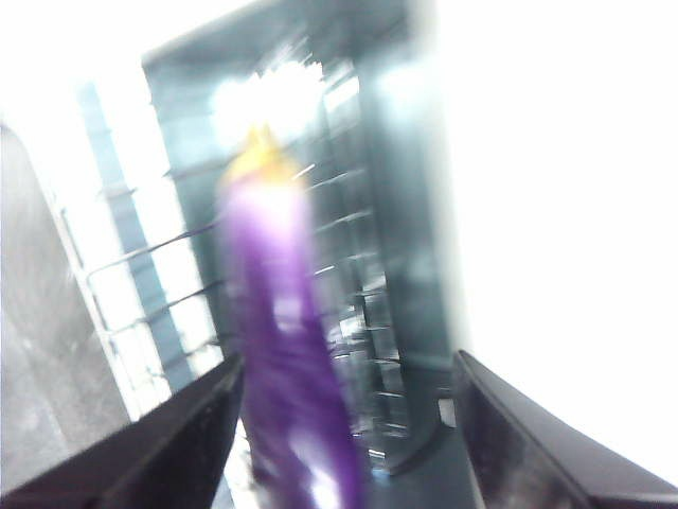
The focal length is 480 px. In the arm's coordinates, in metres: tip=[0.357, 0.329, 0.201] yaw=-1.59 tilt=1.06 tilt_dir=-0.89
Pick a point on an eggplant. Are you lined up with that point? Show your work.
Eggplant: at (281, 319)
Where the gripper would land if lowered straight down: (53, 362)
Offset right in the image ≈ 0.027 m
Offset up in the image ≈ 0.016 m
Image right, in the arm's axes = (cos(yaw), sin(yaw)) = (cos(-1.59), sin(-1.59)) = (-0.019, -1.000)
Image up, in the arm's axes = (-sin(yaw), cos(yaw)) = (1.000, -0.019)
Move = offset right · image right + offset up · image up = 0.027 · (-0.019, -1.000) + 0.016 · (1.000, -0.019) = (0.015, -0.027) m
New position = tip + move = (0.357, 0.329) + (0.015, -0.027) = (0.372, 0.302) m
Length of the move = √(0.015² + (-0.027)²) = 0.031 m
Lined up (within 0.02 m)? 0.031 ≥ 0.02, so no
